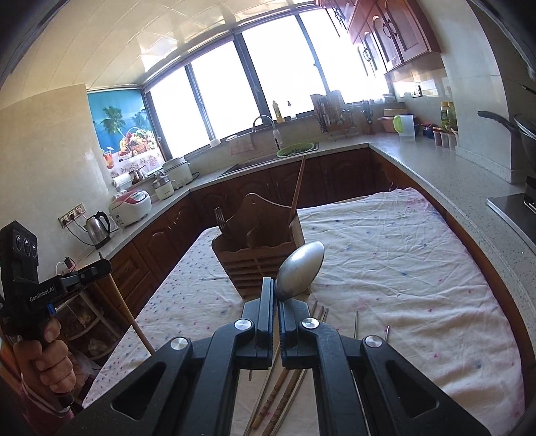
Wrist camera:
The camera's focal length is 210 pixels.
To push the kettle out of the shot without it ever being centred, should the camera turn left or right?
(A) left
(B) right
(B) right
If each half of the frame held a separate inventory, which half's inventory, right or left, would contain the kettle?
(A) left
(B) right
(A) left
